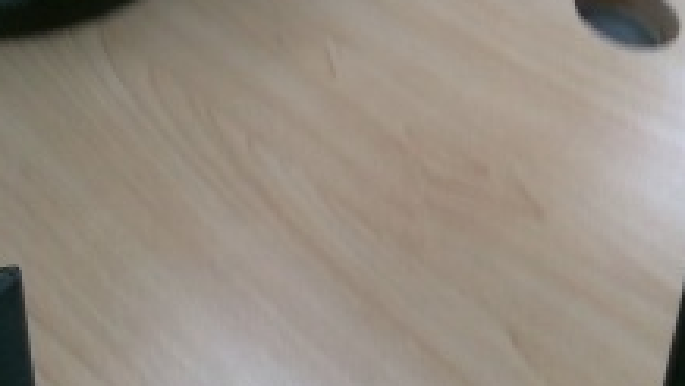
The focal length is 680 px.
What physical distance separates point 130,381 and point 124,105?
0.11 meters

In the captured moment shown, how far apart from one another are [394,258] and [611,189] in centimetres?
9.4

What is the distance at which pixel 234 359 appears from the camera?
0.21 m

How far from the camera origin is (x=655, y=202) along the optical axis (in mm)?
271

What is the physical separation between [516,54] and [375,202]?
106 mm

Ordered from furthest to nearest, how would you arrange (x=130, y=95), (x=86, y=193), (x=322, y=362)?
(x=130, y=95), (x=86, y=193), (x=322, y=362)

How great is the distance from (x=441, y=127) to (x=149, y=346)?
142 mm

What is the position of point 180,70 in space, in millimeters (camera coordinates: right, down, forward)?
(-65, -49, 275)

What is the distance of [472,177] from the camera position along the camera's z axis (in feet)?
0.87

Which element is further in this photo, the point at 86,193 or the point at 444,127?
the point at 444,127

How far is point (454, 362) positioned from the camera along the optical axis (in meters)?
0.22

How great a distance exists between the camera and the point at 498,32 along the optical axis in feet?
1.04

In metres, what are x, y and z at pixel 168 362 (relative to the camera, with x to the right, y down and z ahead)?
(-0.054, 0.052, 0.203)

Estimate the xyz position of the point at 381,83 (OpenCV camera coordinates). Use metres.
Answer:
(0.015, -0.044, 0.287)

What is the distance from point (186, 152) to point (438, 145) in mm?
96

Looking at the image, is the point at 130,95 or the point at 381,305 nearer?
the point at 381,305

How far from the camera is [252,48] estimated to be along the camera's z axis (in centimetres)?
28.8

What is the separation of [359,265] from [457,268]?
0.03 meters

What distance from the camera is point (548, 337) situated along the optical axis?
0.23 m

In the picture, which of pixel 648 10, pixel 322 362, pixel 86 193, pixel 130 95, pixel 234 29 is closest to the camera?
pixel 322 362

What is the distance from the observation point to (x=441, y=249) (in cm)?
24.3

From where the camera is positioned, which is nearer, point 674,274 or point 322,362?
point 322,362

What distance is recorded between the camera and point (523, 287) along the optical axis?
239mm
